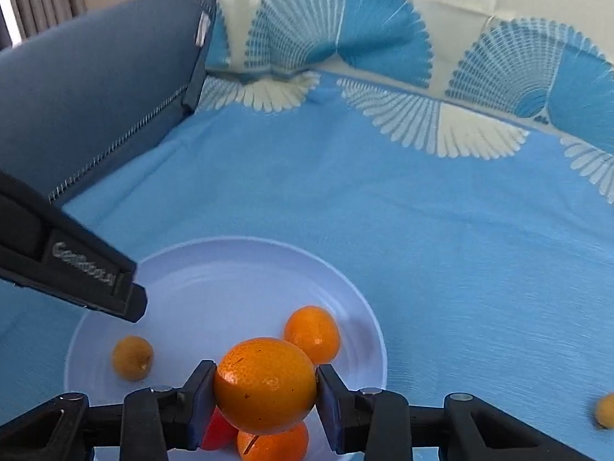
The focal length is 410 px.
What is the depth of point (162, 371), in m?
0.25
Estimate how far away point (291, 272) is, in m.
0.29
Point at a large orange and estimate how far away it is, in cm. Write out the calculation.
Pixel: (264, 379)
Opposite edges: (214, 386), (315, 386)
Span in pixels = 315 - 214 = 101 px
Actual span ~ 3.1 cm
Depth = focal length * actual span / span in pixels = 410 * 3.1 / 101 = 12.6 cm
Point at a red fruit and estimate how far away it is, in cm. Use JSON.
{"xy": [221, 433], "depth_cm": 20.2}
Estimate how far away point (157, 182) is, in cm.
38.4
